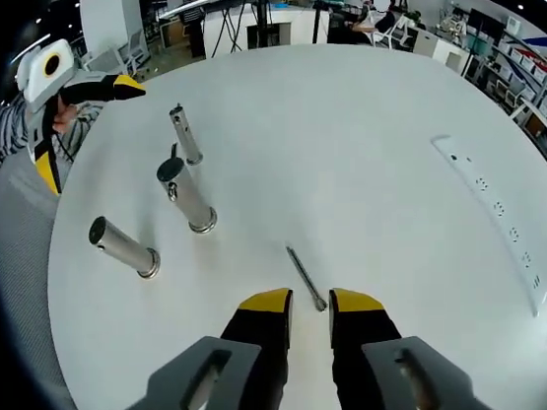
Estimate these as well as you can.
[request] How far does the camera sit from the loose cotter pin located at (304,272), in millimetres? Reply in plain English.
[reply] The distance between the lens and the loose cotter pin located at (304,272) is 139 mm.
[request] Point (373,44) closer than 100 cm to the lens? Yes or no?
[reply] no
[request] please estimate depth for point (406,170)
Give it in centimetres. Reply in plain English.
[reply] Point (406,170) is at a depth of 18.4 cm.
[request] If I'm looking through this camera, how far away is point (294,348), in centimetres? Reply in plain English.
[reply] The distance from the camera to point (294,348) is 11.2 cm.
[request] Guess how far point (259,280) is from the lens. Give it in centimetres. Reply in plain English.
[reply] From where the picture was taken, point (259,280) is about 13.9 cm away.
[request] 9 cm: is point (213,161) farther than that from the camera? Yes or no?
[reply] yes
